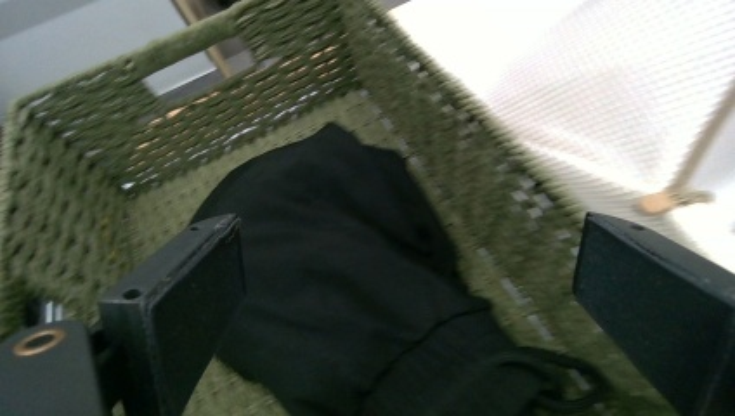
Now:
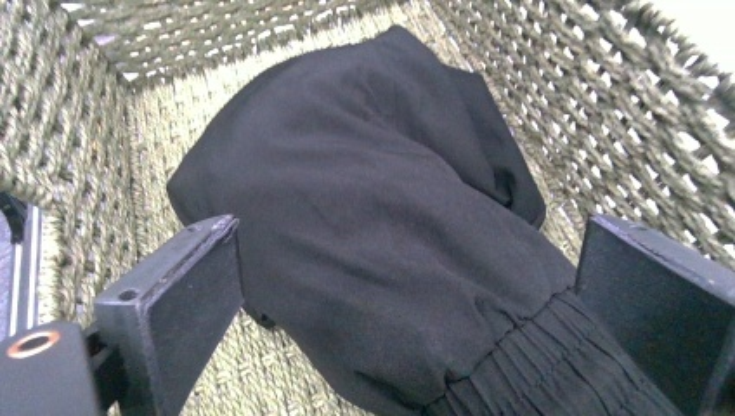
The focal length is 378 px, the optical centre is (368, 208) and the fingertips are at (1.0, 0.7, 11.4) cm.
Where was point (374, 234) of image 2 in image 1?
[305, 295]
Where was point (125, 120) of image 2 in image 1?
[125, 222]
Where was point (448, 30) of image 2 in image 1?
[381, 113]
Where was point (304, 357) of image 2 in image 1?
[278, 402]
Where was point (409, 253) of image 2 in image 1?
[330, 306]
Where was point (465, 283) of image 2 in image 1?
[369, 321]
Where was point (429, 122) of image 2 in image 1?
[358, 197]
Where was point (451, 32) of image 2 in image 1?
[384, 114]
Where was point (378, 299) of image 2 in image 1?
[307, 341]
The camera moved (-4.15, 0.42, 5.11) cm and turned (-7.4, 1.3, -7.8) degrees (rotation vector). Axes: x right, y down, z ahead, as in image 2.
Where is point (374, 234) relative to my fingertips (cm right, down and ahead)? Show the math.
Same point in image 1: (305, 295)
Lens distortion: small
Corrected for the turn = (305, 295) rotated by (7.4, -1.3, 7.8) degrees = (290, 236)
Parallax in x = 290 − 374 = -84 px
Pixels from centre = 290 − 368 = -78 px
Depth = (focal length × move right − pixels from centre × move ahead) / parallax = (378 × (-4.15) − (-78) × 5.11) / (-84) = (-1568.7 − (-398.58)) / (-84) = -1170.12 / (-84) = 13.9 cm
Right of the camera = (x − centre x) × depth / focal length = (374 − 368) × 13.9 / 378 = 0.2 cm
Down from the camera = (y − centre y) × depth / focal length = (234 − 208) × 13.9 / 378 = 1.0 cm
From the fingertips = (right, down, depth) − fingertips = (0.2, 1.0, 13.9) − (1.0, 0.7, 11.4) = (-0.8, 0.3, 2.5) cm
Is that point where the fingertips would close? no
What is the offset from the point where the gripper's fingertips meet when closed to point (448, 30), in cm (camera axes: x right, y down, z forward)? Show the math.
Same point in image 1: (381, 113)
Lens distortion: small
Corrected for the turn = (381, 113) rotated by (7.4, -1.3, 7.8) degrees = (390, 62)
Parallax in x = 390 − 448 = -58 px
Pixels from centre = 390 − 368 = 22 px
Depth = (focal length × move right − pixels from centre × move ahead) / parallax = (378 × (-4.15) − 22 × 5.11) / (-58) = (-1568.7 − 112.42) / (-58) = -1681.12 / (-58) = 29.0 cm
Right of the camera ≈ 6.2 cm
Down from the camera ≈ -13.8 cm
From the fingertips = (right, down, depth) − fingertips = (6.2, -13.8, 29.0) − (1.0, 0.7, 11.4) = (5.2, -14.5, 17.6) cm
Is that point where the fingertips would close? no
